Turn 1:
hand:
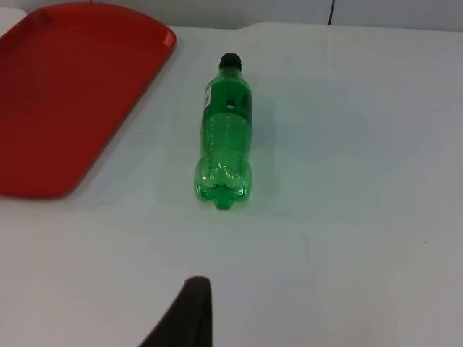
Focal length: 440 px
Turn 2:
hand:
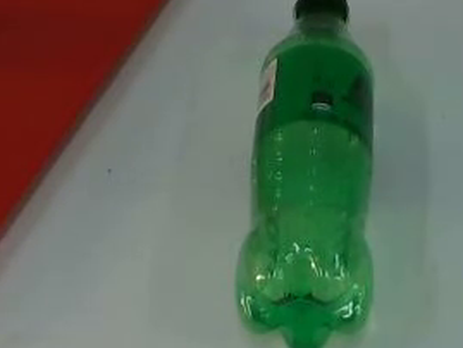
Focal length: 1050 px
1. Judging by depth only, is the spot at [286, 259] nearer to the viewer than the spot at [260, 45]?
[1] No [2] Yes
2
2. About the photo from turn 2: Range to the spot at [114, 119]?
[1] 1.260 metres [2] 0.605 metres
2
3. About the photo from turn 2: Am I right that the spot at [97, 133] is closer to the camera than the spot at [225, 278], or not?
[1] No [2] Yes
1
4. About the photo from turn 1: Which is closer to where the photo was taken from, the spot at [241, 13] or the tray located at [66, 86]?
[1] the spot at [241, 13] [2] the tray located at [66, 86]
2
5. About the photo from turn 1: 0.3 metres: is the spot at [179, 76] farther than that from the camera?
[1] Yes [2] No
1
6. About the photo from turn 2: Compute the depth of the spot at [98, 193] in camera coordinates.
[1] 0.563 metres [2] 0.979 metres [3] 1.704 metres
1
